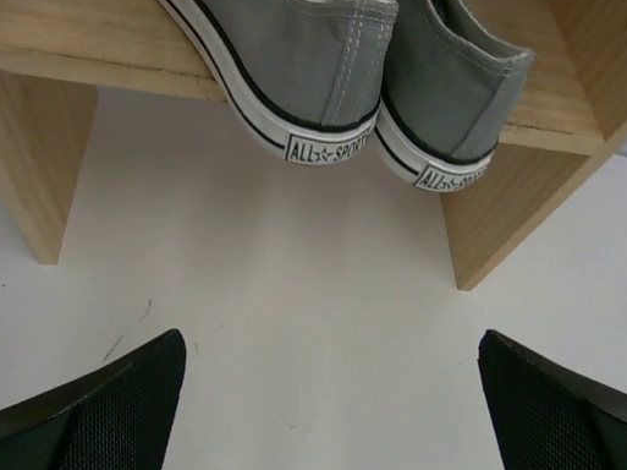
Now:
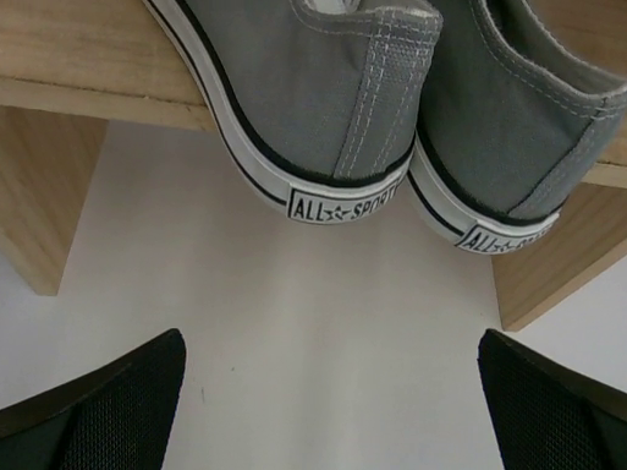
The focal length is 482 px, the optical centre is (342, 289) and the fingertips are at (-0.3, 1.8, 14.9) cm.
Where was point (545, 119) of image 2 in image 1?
[472, 79]
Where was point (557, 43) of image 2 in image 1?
[481, 26]
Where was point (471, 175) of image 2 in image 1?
[422, 125]
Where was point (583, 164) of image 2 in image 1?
[502, 112]
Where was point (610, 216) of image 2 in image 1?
[537, 178]
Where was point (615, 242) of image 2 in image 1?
[542, 199]
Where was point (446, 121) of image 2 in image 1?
[403, 85]
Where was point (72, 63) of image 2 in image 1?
[100, 42]
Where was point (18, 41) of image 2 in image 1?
[54, 24]
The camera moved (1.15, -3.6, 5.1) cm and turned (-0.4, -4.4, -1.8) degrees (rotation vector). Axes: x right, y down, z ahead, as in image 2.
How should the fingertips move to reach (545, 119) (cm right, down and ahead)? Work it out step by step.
In image 1: (472, 79)
Lens distortion: small
With the camera's turn undone = (472, 79) rotated by (0.4, 4.4, 1.8) degrees = (520, 75)
Disparity in y = 75 - 119 = -44 px
Pixels from centre = 75 - 289 = -214 px
Depth = (focal length * move down - pixels from centre * move ahead) / disparity = (482 * (-3.6) - (-214) * 5.1) / (-44) = (-1735.2 - (-1091.4)) / (-44) = -643.8 / (-44) = 14.6 cm
Right of the camera = (x - centre x) * depth / focal length = (545 - 342) * 14.6 / 482 = 6.1 cm
Down from the camera = (y - centre y) * depth / focal length = (119 - 289) * 14.6 / 482 = -5.1 cm
Offset = (right, down, depth) - fingertips = (6.1, -5.1, 14.6) - (-0.3, 1.8, 14.9) = (6.4, -6.9, -0.3) cm
Between the fingers? no
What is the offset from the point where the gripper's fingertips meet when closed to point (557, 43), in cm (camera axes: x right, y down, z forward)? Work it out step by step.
In image 1: (481, 26)
Lens distortion: small
With the camera's turn undone = (481, 26) rotated by (0.4, 4.4, 1.8) degrees = (531, 20)
Disparity in x = 531 - 557 = -26 px
Pixels from centre = 531 - 342 = 189 px
Depth = (focal length * move right - pixels from centre * move ahead) / disparity = (482 * 1.15 - 189 * 5.1) / (-26) = (554.3 - 963.9) / (-26) = -409.6 / (-26) = 15.8 cm
Right of the camera ≈ 7.2 cm
Down from the camera ≈ -8.2 cm
Offset = (right, down, depth) - fingertips = (7.2, -8.2, 15.8) - (-0.3, 1.8, 14.9) = (7.5, -10.0, 0.9) cm
Between the fingers? no
